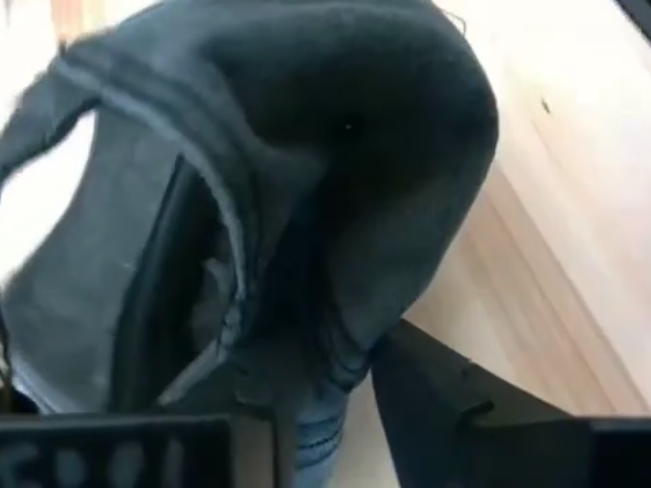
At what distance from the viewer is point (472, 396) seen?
6.5 cm

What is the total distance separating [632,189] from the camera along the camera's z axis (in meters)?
0.165

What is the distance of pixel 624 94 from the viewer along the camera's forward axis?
17.6cm

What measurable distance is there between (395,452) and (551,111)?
0.503 feet

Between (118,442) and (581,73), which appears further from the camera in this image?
(581,73)

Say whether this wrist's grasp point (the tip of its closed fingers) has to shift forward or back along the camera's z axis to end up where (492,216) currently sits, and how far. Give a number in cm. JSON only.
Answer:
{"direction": "forward", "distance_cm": 6.6}

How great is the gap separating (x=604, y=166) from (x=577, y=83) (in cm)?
3.7

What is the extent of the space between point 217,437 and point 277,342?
0.048 m

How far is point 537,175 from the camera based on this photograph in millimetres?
175

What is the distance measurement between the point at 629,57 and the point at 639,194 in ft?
0.190

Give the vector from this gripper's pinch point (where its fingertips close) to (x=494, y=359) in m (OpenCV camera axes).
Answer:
(0.057, 0.021, 0.051)

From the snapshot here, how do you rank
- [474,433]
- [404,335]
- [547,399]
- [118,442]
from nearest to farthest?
[118,442], [474,433], [404,335], [547,399]

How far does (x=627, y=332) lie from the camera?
0.152 m

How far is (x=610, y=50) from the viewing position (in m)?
0.182

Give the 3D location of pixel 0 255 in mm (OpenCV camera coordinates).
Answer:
(-191, 7, 244)

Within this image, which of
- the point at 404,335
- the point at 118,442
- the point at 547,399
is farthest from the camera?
the point at 547,399

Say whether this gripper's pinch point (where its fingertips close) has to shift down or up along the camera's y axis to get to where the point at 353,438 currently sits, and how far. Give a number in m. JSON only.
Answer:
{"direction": "down", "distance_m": 0.053}

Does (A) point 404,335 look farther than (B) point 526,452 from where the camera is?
Yes

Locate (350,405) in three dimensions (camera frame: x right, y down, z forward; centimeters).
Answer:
(0.9, 6.2, 16.9)

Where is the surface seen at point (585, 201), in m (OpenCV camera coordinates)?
(0.096, -0.016, 0.168)

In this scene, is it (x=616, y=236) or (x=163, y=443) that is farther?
(x=616, y=236)

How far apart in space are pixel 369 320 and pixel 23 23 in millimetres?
356

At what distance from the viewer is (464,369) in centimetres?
7.4

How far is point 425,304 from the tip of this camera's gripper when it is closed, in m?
0.072

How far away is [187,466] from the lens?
0.117 feet

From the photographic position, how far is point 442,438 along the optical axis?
0.068 m
